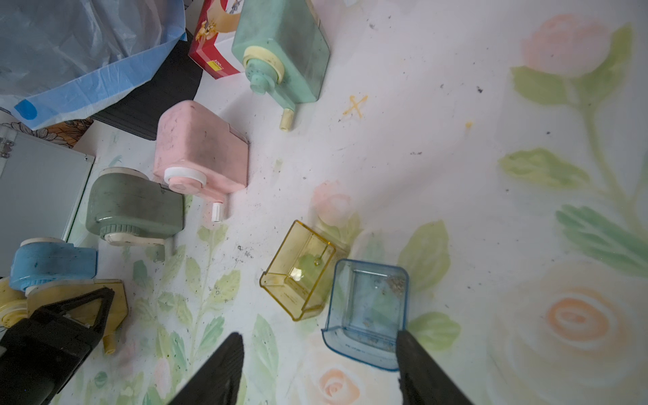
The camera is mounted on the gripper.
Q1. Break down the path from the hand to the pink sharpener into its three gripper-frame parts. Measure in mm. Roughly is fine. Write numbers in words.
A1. left one hundred nine millimetres; up forty-three millimetres; forward one hundred forty-seven millimetres

